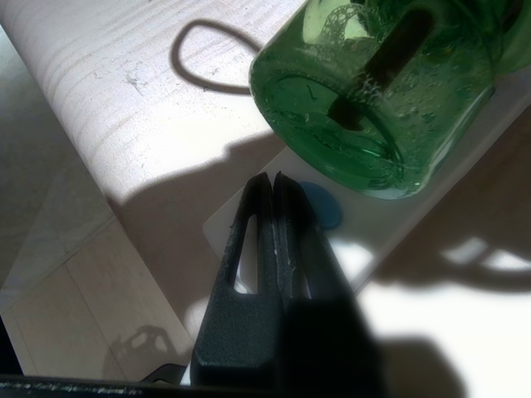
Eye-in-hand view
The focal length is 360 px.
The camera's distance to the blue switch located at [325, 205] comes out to 0.13 m.
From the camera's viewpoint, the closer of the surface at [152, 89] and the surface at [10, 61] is the surface at [152, 89].
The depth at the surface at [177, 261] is 0.17 m.
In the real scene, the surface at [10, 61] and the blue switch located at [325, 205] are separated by 1.37 m, point to point.
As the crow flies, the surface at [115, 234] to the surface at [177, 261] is 0.79 m.
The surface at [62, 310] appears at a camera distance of 0.86 m.
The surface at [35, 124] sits 1.01 m from the camera.
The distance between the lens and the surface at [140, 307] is 0.82 m.
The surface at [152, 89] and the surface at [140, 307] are 0.72 m apart.
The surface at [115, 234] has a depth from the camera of 0.88 m.
